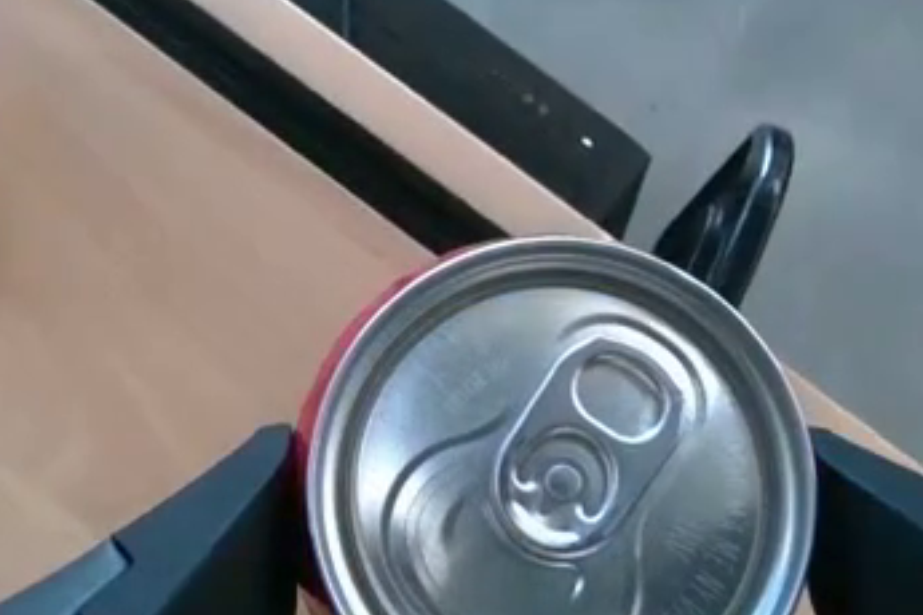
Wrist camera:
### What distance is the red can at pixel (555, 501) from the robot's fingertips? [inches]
Distance is 0.7 in.

